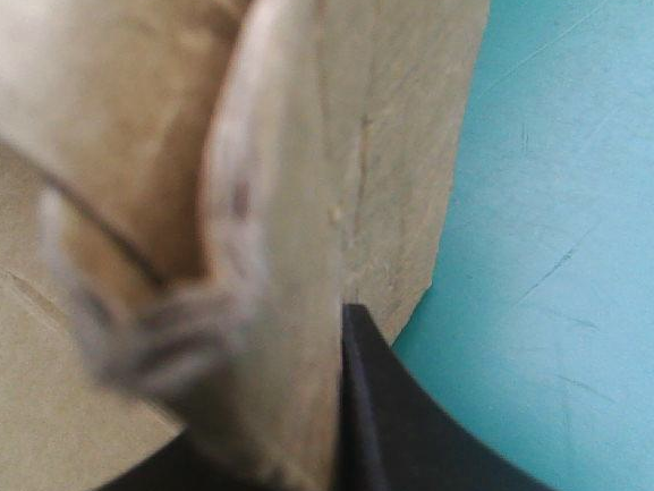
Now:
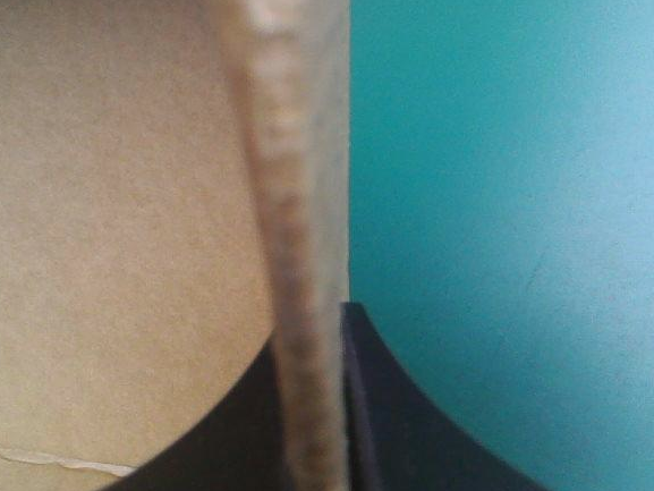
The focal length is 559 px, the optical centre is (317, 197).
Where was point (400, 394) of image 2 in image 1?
on the gripper
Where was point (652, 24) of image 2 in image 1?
out of view
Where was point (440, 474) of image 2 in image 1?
on the gripper
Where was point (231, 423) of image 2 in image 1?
on the gripper
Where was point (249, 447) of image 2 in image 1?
on the gripper
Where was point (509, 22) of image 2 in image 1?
out of view
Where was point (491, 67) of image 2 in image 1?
out of view
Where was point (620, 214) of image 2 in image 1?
out of view
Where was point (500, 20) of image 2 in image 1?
out of view
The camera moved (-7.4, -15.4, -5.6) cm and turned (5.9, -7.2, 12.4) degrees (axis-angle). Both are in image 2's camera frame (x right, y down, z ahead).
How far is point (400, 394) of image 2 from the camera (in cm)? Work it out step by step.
Match in image 1: it moves with the camera, so can't triangulate
Depth by eye ~ 8.4 cm
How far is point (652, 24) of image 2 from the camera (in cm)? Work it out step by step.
Match in image 1: out of view, so can't triangulate
Depth by eye ~ 35.4 cm
